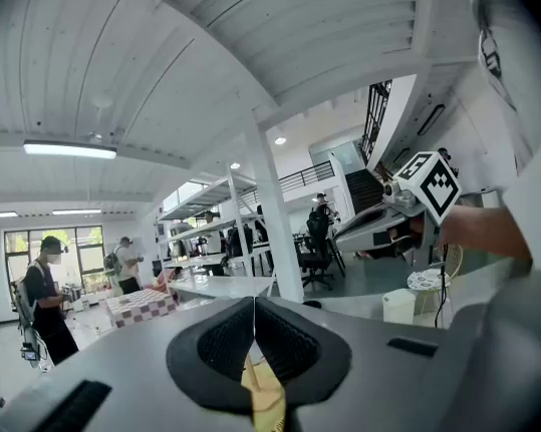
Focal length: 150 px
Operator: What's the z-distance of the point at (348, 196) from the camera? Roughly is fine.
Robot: 308 cm
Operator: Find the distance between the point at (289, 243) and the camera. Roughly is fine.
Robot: 174 cm
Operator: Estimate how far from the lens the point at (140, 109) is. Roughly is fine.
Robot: 116 cm
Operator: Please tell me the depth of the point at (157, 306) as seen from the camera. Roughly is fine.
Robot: 108 cm
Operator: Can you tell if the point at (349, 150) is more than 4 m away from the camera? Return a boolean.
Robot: true
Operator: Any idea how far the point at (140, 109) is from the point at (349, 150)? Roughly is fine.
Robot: 847 cm
